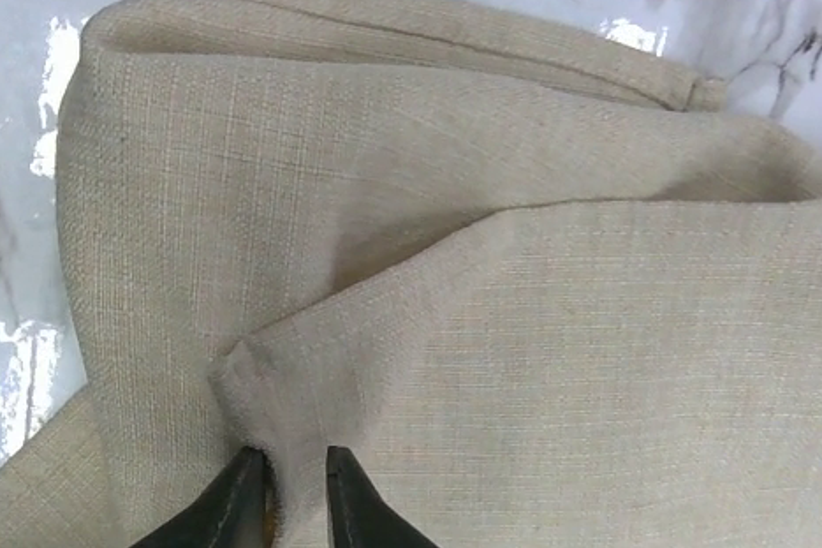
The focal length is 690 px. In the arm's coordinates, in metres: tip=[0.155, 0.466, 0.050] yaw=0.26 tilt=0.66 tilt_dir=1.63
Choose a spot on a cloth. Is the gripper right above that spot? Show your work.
Cloth: pixel (472, 245)
Spot straight below the gripper: (288, 443)
Gap right in the picture ≈ 0.047 m
Gap up in the picture ≈ 0.044 m
Picture right, in the arm's axes = (cos(yaw), sin(yaw)) = (cos(0.26), sin(0.26)) = (0.966, 0.257)
Picture up, in the arm's axes = (-sin(yaw), cos(yaw)) = (-0.257, 0.966)
Move = gap right × picture right + gap up × picture up = 0.047 × (0.966, 0.257) + 0.044 × (-0.257, 0.966) = (0.034, 0.055) m
Target = tip + move = (0.155, 0.466) + (0.034, 0.055) = (0.189, 0.521) m
Distance to move = √(0.034² + 0.055²) = 0.065 m
Lined up (within 0.02 m)? 0.065 ≥ 0.02, so no
